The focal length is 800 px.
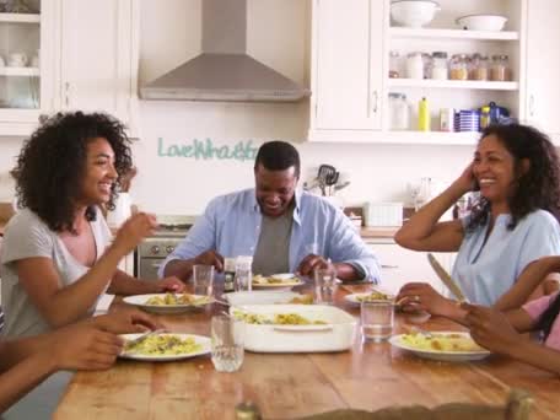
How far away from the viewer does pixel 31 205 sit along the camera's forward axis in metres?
2.19

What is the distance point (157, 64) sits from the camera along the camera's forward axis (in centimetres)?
469

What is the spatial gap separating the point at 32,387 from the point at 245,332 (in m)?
0.42

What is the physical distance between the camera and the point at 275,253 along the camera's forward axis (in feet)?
10.4

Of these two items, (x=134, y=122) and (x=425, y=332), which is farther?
(x=134, y=122)

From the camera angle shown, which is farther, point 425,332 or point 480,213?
point 480,213

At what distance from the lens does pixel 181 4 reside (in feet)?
15.4

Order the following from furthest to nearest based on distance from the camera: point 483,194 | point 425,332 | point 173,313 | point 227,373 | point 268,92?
point 268,92 → point 483,194 → point 173,313 → point 425,332 → point 227,373

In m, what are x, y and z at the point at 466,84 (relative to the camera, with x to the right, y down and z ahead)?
(1.08, -0.73, 4.64)

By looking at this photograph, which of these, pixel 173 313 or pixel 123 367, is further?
pixel 173 313

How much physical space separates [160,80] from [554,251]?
8.64ft

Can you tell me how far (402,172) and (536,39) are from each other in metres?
1.10

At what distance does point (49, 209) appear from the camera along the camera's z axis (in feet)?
7.15

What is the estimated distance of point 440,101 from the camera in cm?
488

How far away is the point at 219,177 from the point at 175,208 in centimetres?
32

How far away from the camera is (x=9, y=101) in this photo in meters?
4.41

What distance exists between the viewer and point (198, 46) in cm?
470

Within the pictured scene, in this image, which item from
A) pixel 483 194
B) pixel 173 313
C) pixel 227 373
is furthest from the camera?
pixel 483 194

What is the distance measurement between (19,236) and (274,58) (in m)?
2.97

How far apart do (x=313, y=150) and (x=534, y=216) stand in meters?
2.63

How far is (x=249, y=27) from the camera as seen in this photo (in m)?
4.75

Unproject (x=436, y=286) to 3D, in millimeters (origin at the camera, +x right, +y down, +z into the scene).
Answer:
(872, 427, 4455)

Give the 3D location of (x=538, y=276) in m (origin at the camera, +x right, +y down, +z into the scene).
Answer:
(0.68, 0.18, 2.11)
